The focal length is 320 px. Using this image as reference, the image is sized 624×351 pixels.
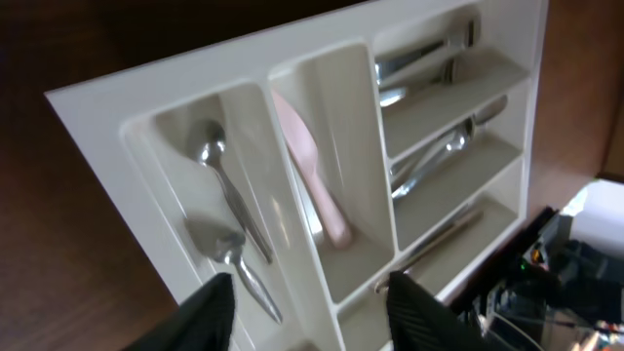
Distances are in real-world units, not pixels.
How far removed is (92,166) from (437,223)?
299mm

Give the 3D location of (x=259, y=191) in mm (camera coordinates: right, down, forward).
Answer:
(-39, 11, 231)

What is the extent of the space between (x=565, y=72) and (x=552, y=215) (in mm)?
317

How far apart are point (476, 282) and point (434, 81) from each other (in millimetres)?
393

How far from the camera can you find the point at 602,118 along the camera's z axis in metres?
0.715

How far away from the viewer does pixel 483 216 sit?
0.445 metres

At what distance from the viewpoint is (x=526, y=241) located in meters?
0.627

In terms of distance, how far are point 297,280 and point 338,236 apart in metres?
0.060

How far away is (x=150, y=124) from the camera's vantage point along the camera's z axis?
0.189 m

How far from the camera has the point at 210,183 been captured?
22.3cm

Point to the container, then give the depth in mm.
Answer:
(107, 146), 142 mm

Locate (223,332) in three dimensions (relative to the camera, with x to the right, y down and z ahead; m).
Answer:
(-0.024, 0.043, 0.086)

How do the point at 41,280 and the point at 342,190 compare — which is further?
the point at 342,190

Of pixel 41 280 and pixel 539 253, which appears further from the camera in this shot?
pixel 539 253

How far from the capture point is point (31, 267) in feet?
0.582

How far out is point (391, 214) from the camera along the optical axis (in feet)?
0.890

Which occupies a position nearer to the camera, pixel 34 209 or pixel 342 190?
pixel 34 209

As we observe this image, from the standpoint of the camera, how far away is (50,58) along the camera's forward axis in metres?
0.158
